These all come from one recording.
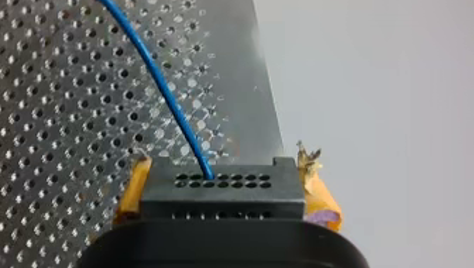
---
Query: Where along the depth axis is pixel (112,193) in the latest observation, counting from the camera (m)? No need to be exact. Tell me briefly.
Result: The camera is 0.40 metres from pixel (112,193) in the latest observation.
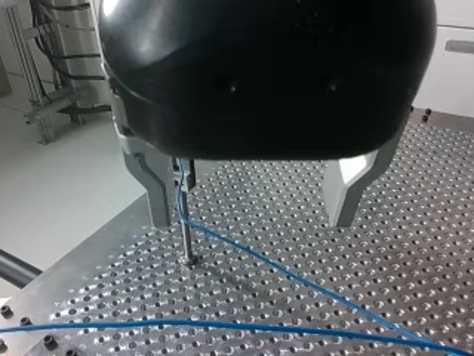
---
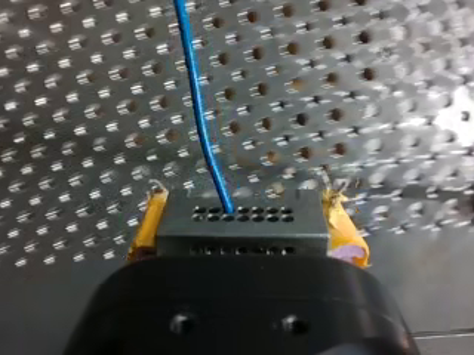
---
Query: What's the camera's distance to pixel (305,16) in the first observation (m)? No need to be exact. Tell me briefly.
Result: I'd say 0.45 metres.
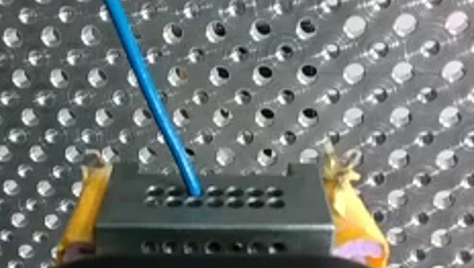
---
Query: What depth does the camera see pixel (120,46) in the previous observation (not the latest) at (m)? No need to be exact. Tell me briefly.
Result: Looks like 0.28 metres.
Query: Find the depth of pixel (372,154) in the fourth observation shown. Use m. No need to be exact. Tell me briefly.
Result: 0.28 metres or so.
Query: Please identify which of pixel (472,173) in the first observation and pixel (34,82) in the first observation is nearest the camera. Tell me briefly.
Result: The closer one is pixel (34,82) in the first observation.
